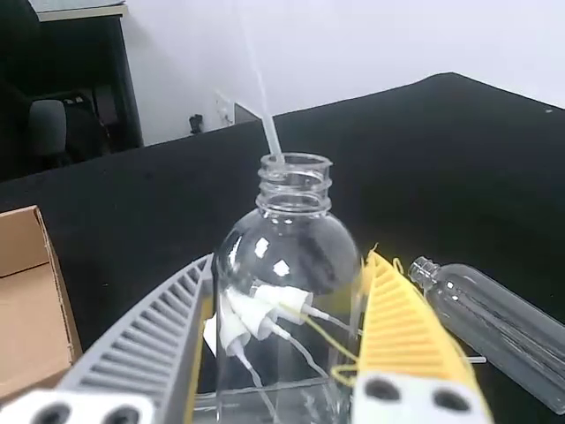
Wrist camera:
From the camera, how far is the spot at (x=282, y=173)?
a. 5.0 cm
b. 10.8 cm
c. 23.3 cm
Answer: b. 10.8 cm
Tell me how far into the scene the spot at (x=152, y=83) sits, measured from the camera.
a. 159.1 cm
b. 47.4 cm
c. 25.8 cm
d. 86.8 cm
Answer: a. 159.1 cm
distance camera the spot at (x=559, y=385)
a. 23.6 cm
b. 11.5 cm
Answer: a. 23.6 cm
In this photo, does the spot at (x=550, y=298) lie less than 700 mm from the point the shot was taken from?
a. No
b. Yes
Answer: b. Yes
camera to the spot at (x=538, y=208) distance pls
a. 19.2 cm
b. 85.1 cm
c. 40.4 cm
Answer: c. 40.4 cm
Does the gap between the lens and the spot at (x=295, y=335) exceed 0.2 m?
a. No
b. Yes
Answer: a. No
